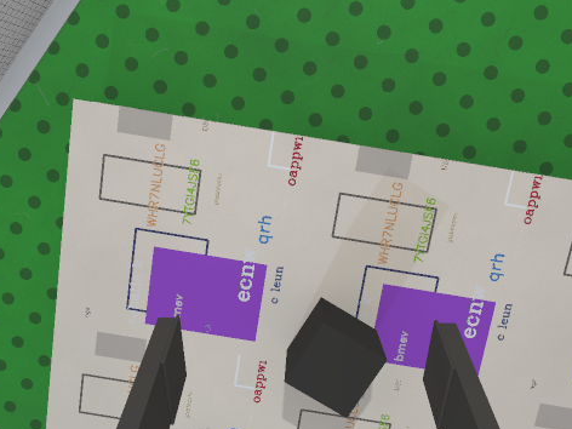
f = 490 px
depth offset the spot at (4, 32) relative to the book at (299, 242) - 23 inches
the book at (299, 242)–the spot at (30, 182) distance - 4 inches
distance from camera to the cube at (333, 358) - 6 inches
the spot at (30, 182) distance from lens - 8 inches
